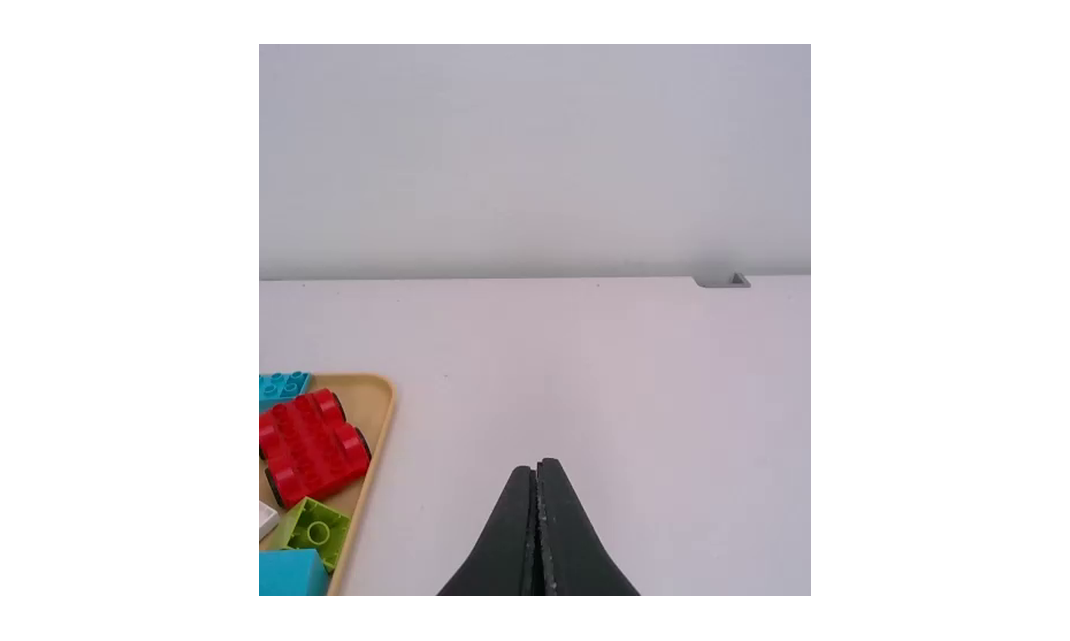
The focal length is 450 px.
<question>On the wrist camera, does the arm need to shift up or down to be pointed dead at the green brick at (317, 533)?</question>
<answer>down</answer>
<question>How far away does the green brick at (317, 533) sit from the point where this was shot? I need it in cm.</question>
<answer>26.0</answer>
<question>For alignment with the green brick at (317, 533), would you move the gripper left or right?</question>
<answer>left</answer>
